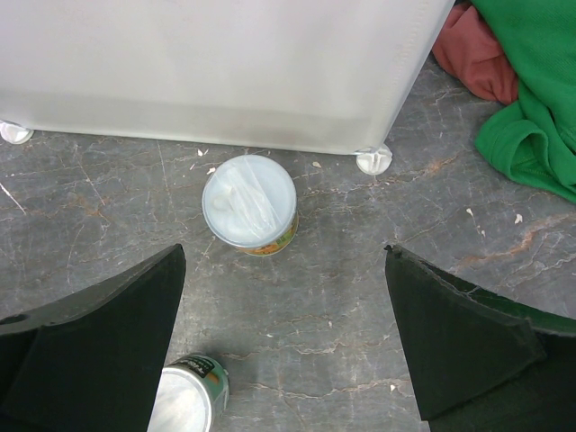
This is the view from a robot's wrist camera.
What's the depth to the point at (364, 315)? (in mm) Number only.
335

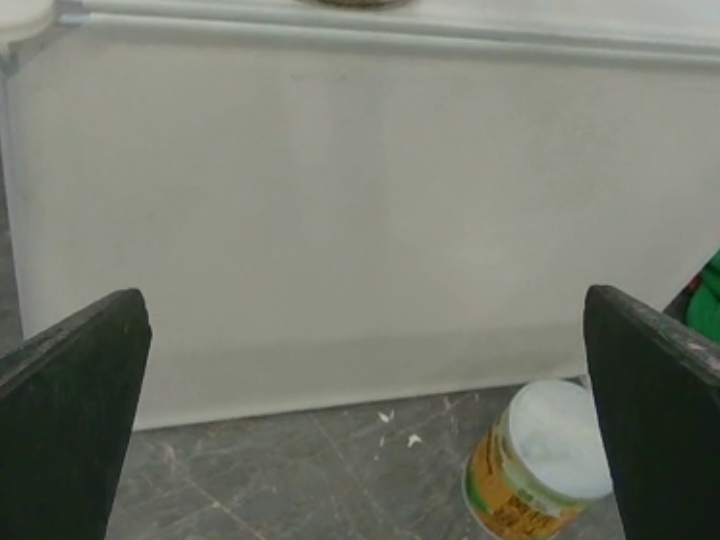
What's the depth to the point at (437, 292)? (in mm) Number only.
429

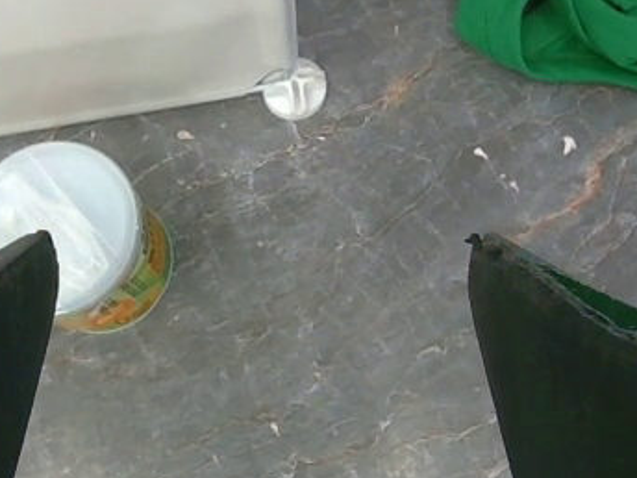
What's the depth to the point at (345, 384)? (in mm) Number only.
365

